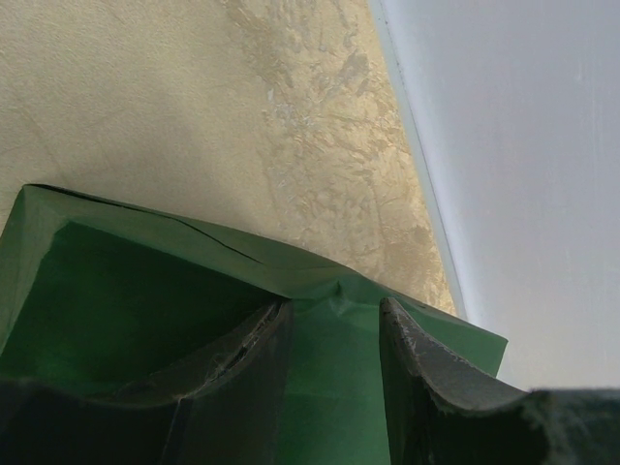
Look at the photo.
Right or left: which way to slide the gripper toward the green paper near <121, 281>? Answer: left
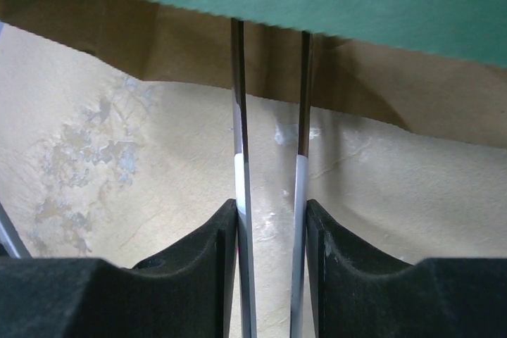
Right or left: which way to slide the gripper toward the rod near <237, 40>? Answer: left
